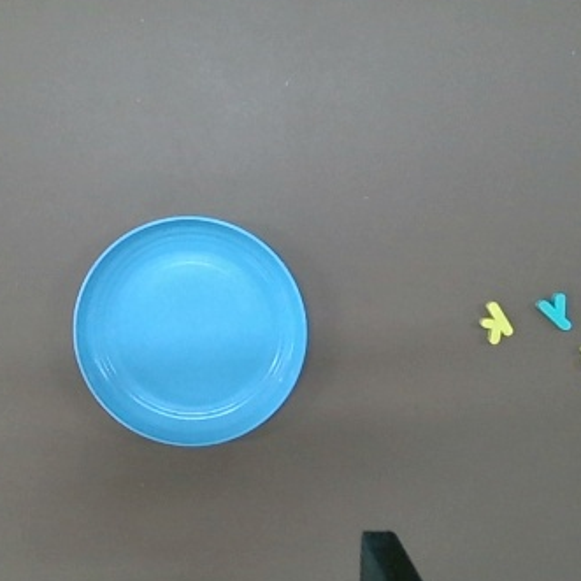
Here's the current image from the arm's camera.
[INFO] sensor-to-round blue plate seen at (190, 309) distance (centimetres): 59.2
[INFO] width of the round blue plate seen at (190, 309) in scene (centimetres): 19.6
